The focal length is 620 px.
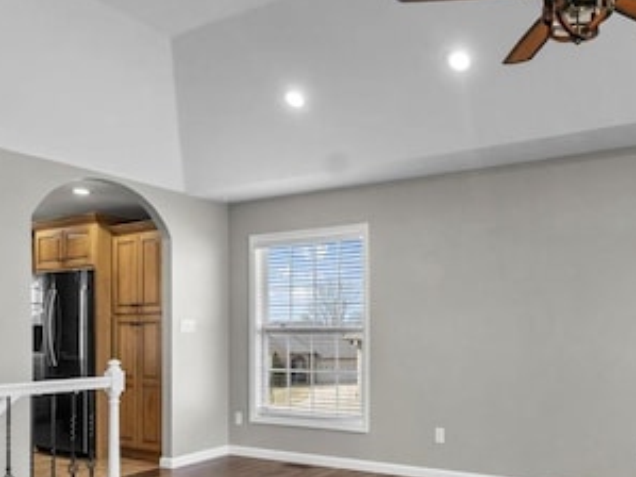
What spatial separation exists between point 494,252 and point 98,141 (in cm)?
311

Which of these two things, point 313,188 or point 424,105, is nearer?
point 424,105

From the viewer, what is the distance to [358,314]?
560cm

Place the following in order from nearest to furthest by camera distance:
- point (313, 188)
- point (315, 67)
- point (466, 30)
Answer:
1. point (466, 30)
2. point (315, 67)
3. point (313, 188)

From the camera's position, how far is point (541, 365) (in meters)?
4.48

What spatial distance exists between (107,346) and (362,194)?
310cm

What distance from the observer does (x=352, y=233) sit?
5684 mm

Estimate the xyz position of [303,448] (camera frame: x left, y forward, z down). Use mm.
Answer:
(114, 5741, 1959)

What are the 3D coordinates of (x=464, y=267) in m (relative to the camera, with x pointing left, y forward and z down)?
(-1.22, 4.97, 0.24)

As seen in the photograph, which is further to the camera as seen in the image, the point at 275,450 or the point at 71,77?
the point at 275,450

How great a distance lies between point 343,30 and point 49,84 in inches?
78.1

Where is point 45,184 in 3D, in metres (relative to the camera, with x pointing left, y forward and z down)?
(1.94, 5.10, -0.36)

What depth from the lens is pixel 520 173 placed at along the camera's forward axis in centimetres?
477

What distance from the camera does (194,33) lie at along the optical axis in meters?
4.61

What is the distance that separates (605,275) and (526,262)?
2.02ft

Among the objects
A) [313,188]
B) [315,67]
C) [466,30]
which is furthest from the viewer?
[313,188]

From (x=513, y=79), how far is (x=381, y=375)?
269 centimetres

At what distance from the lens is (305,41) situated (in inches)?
170

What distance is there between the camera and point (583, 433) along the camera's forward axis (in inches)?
166

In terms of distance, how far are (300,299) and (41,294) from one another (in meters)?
2.84

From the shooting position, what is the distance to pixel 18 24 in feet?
13.8

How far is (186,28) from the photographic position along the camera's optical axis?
456cm

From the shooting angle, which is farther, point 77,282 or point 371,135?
point 77,282
